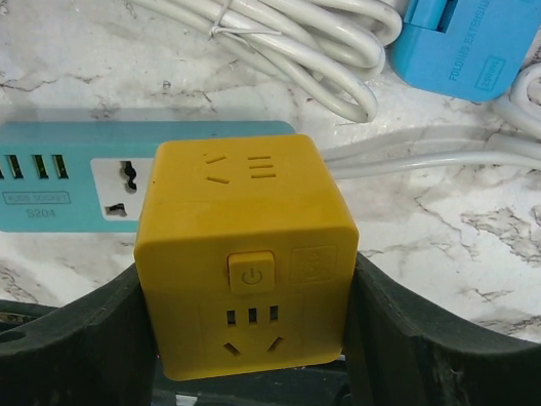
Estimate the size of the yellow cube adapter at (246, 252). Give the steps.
Actual size: about 7.8 cm
Opposite edges: (233, 139), (261, 370)
Size in pixels = sqrt((261 - 233)^2 + (370 - 139)^2) = 233 px
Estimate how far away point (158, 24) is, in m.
0.187
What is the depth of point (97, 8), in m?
0.183
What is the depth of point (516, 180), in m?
0.226
